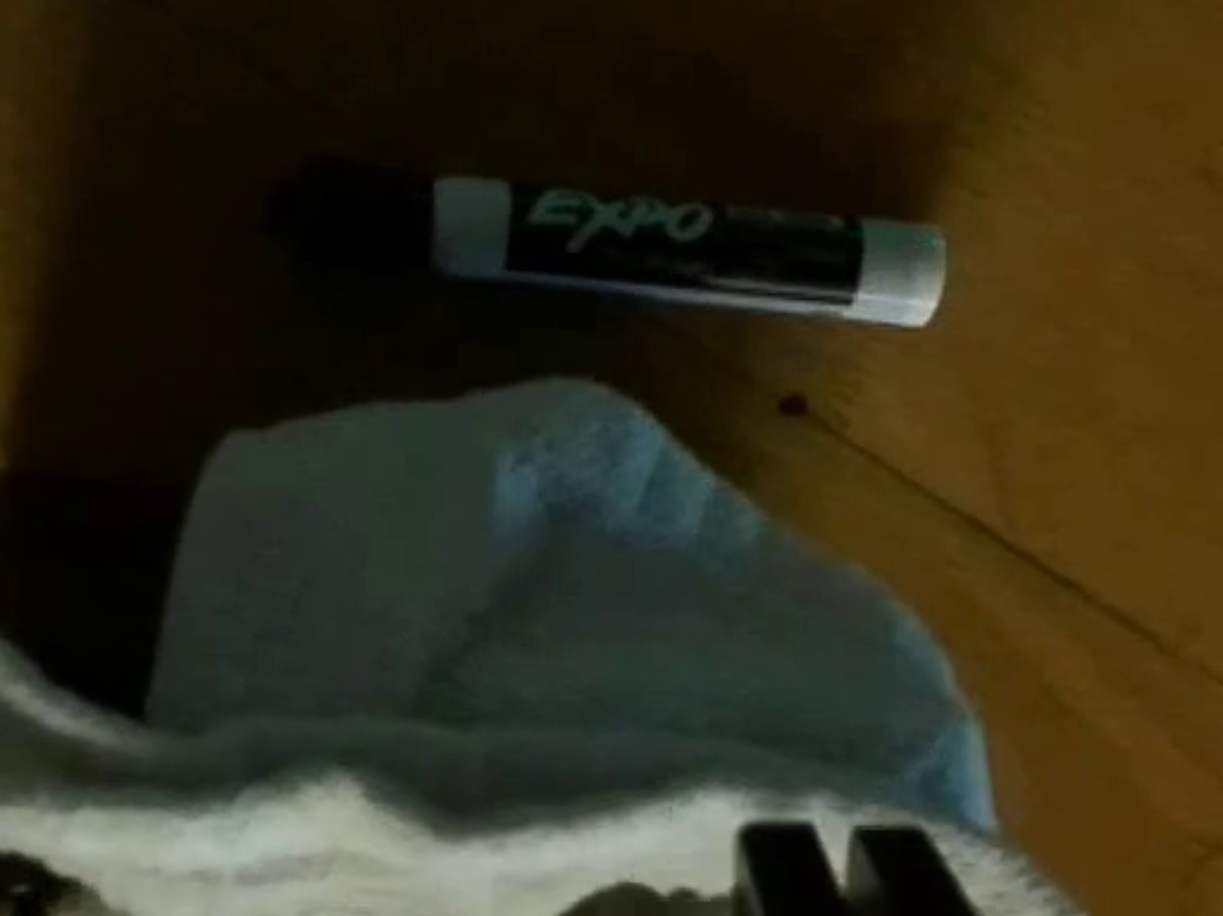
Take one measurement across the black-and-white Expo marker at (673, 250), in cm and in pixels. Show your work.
Real size ≈ 12.1 cm
Edge pixels: (269, 207), (945, 279)
Size in the image = √((945 - 269)² + (279 - 207)²) = 680 px
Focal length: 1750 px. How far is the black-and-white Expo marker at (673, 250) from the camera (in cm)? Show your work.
Depth = focal length × real size / size in the image = 1750 × 12.1 / 680 = 31.1 cm
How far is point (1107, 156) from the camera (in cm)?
33.1
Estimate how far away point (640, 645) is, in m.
0.203
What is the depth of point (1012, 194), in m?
0.331
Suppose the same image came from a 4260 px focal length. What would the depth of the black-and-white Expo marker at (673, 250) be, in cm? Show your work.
Depth = focal length × real size / size in the image = 4260 × 12.1 / 680 = 75.8 cm
